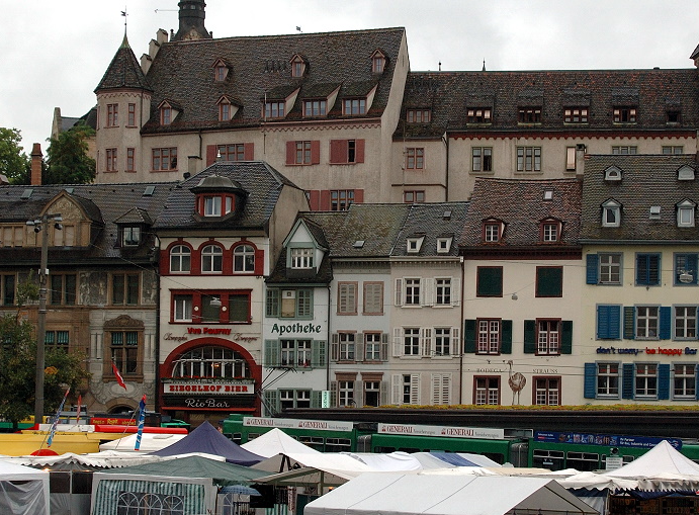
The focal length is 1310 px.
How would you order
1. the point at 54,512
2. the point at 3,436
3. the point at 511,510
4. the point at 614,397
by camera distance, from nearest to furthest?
the point at 511,510
the point at 54,512
the point at 3,436
the point at 614,397

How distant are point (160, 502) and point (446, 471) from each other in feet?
23.2

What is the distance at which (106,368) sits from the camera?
64921 millimetres

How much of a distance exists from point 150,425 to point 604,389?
2008cm

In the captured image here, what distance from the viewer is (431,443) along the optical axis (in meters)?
45.8

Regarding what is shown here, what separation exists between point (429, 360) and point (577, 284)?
7544 mm

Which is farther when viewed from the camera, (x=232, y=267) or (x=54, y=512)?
(x=232, y=267)

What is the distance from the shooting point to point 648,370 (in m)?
58.2

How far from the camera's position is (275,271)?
209 ft

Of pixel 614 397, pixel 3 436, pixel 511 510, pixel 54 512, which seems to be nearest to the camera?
pixel 511 510

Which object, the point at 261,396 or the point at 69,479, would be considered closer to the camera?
the point at 69,479

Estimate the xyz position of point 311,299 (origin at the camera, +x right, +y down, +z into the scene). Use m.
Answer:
(-1.83, 2.02, 62.43)

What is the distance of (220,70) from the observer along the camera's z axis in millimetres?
79779

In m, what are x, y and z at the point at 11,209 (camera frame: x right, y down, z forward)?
(-17.99, -2.53, 69.77)

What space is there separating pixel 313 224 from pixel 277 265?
8.77 ft

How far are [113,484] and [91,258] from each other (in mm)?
41035

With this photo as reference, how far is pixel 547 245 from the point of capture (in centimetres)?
5987

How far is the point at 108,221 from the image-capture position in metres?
68.2

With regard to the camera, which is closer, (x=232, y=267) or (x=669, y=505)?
(x=669, y=505)

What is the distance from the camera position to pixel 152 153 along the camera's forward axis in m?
77.8

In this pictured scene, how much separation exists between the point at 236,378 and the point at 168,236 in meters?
7.94

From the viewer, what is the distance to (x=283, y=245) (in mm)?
64295

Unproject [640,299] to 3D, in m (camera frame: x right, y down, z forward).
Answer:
(13.05, 1.90, 58.89)
